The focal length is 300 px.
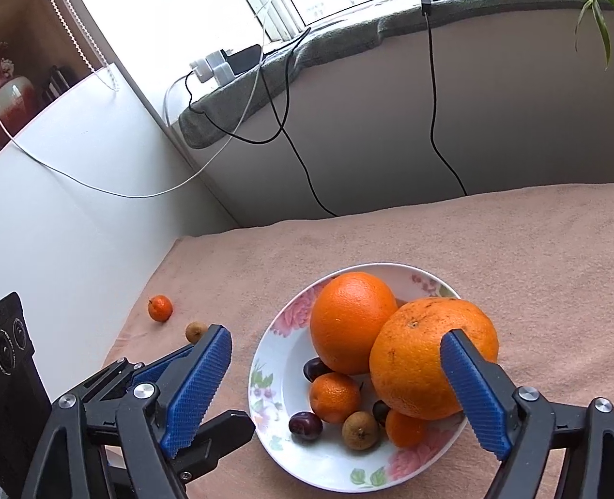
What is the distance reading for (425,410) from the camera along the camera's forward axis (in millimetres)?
119

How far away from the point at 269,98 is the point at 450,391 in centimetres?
43.9

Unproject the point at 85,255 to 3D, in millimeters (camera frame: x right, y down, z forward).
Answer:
(-376, 10, 403)

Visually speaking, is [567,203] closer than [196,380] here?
No

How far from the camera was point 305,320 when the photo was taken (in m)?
0.256

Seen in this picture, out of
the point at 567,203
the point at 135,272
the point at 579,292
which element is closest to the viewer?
the point at 579,292

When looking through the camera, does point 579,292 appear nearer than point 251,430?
No

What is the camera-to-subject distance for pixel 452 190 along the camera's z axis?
1.372 ft

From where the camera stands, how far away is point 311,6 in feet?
2.880

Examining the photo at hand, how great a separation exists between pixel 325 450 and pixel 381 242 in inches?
8.10

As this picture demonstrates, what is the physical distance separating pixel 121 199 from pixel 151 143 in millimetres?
135

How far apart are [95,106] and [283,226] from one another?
17.12 inches

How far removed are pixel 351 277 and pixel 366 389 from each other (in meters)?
0.085

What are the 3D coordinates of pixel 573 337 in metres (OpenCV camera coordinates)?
(0.186, 0.063, 0.140)

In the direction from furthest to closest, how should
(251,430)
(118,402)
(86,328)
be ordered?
1. (86,328)
2. (251,430)
3. (118,402)

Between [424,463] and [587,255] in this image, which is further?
[587,255]

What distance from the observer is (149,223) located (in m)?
0.519

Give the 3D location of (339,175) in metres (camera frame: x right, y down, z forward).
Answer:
(0.053, -0.121, 0.478)

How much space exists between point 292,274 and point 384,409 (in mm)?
195

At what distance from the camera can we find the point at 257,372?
23.1cm

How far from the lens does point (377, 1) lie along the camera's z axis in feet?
2.550

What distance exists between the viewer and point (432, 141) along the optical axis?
0.349m

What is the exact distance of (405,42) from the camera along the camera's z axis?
28.7cm
